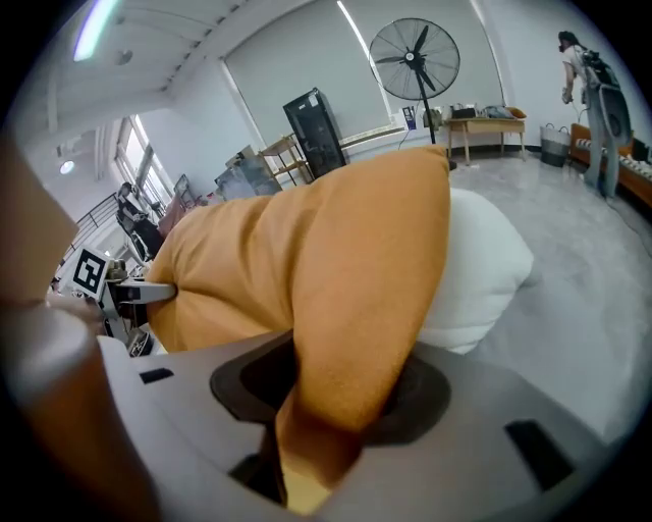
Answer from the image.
Looking at this photo, what's the depth of the surface at column 288, row 129 (meters)? Reply in plain English.
Answer:
Roughly 1.72 m from the viewpoint.
How far from the camera would you say the surface at column 201, row 198 is (meters)? Reply in plain English.
Answer:
Estimated at 1.96 m.
Depth of the surface at column 299, row 121 from the viewer (meters)? Reply in plain English.
Answer:
It's about 1.19 m away.
